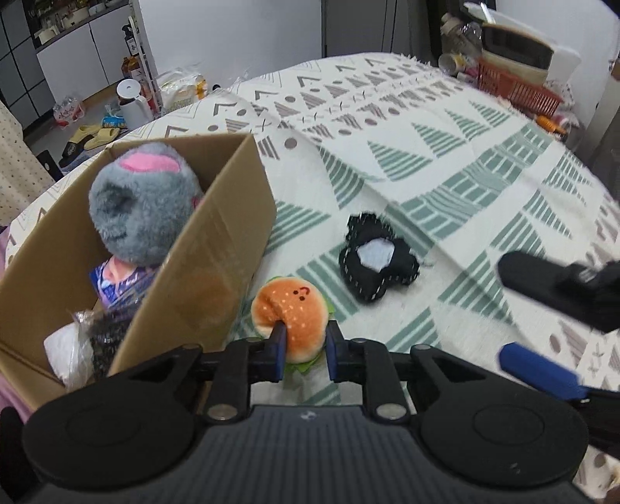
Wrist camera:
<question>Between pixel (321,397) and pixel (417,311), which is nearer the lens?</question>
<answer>pixel (321,397)</answer>
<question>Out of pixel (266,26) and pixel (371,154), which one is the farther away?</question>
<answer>pixel (266,26)</answer>
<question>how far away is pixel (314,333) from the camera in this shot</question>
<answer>142 mm</answer>
